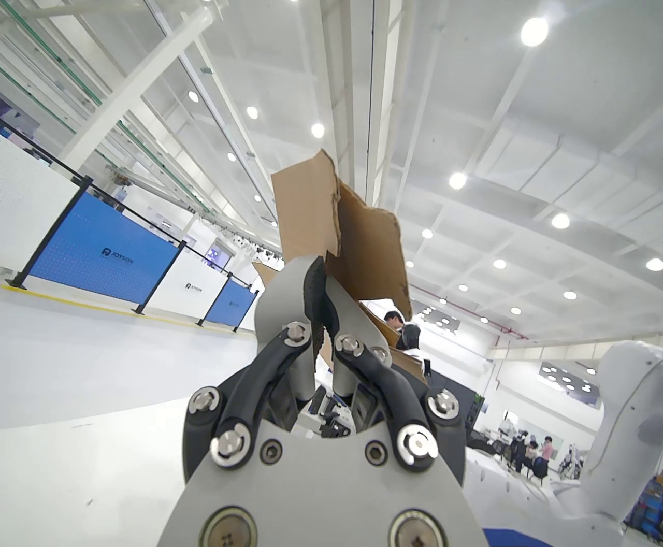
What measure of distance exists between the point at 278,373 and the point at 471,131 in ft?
18.226

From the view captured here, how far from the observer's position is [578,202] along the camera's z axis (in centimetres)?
380.6

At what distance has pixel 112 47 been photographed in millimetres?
3596

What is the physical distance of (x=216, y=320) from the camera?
480.4cm

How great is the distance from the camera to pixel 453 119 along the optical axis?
13.860 feet

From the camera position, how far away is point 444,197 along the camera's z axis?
5.207 meters

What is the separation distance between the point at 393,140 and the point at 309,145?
1.772 m

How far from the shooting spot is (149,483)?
0.332m

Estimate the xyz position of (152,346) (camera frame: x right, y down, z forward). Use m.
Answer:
(-1.784, 0.699, 2.523)

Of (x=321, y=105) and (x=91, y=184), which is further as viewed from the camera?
(x=321, y=105)

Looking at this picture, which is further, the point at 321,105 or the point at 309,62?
the point at 321,105

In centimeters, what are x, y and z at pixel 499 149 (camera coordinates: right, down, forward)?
(303.9, -223.3, 409.1)

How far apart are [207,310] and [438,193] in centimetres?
528.9

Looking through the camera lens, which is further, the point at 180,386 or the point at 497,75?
the point at 497,75

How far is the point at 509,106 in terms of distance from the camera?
359.0 centimetres

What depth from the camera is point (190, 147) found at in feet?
17.252

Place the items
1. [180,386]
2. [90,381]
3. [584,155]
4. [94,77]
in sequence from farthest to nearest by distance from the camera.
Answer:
[94,77]
[584,155]
[180,386]
[90,381]

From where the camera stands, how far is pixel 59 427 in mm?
327

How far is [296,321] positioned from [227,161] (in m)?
6.542

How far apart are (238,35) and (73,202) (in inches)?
141.66

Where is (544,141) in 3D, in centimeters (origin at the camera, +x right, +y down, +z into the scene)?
(345.4, -216.0, 359.8)

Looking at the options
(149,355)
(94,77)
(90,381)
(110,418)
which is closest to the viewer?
(110,418)

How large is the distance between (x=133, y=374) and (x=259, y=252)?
16.831ft
